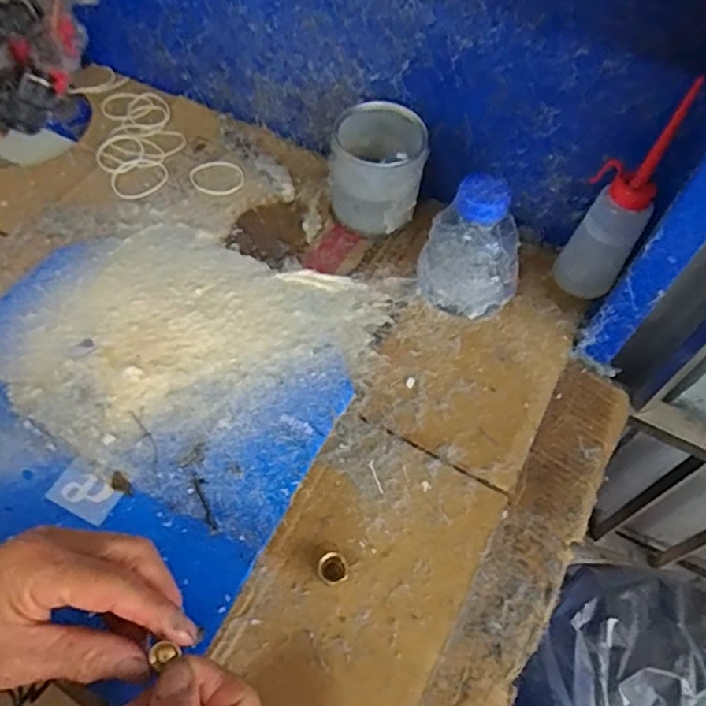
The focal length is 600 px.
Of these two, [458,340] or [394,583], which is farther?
[458,340]

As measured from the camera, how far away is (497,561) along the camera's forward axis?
1.357ft

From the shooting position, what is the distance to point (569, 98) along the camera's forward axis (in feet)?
1.511

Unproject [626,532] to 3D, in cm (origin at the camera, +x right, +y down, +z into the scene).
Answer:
(46.1, 30.2, 100.8)

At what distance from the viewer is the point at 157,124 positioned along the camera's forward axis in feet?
2.058

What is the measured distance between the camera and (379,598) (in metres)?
0.390

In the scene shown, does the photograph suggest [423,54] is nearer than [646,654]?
Yes

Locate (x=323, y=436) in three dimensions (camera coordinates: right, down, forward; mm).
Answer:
(-22, 62, 443)

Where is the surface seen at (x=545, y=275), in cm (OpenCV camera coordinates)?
(17.4, -7.0, 54.1)

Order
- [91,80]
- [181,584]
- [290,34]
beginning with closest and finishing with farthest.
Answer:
[181,584] → [290,34] → [91,80]

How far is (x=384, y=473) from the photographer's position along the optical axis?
1.424ft

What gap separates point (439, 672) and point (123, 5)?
2.118ft

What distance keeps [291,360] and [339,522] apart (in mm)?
132

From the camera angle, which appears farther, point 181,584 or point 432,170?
point 432,170

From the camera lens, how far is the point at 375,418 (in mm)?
458

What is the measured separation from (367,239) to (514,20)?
0.212 m

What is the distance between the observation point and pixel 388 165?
0.488 m

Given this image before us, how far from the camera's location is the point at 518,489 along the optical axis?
0.442m

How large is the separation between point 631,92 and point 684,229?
0.399 ft

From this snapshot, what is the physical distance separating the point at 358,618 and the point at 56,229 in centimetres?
42.2

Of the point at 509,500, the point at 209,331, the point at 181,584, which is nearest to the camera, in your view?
the point at 181,584

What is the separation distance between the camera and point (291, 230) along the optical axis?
22.04 inches

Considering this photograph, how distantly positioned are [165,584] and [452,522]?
20.1 centimetres
